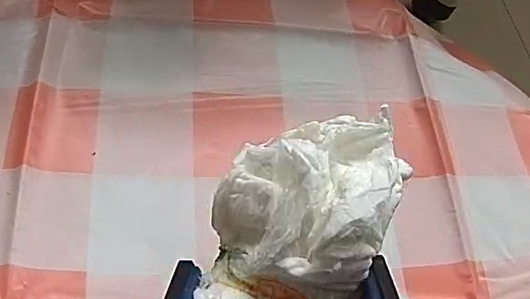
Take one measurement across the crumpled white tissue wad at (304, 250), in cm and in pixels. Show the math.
Actual span ≈ 3.3 cm
Edges: (211, 219), (366, 272)
Span in the image = √((366 − 211)² + (272 − 219)²) = 164 px
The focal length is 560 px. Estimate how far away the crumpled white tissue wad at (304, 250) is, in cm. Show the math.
Distance = focal length × actual span ÷ span in the image = 560 × 3.3 ÷ 164 = 11.3 cm
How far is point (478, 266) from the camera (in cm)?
30.4
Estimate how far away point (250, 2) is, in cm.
38.3
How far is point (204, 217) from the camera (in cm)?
29.0
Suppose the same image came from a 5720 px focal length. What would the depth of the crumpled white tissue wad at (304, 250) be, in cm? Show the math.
Distance = focal length × actual span ÷ span in the image = 5720 × 3.3 ÷ 164 = 115.1 cm
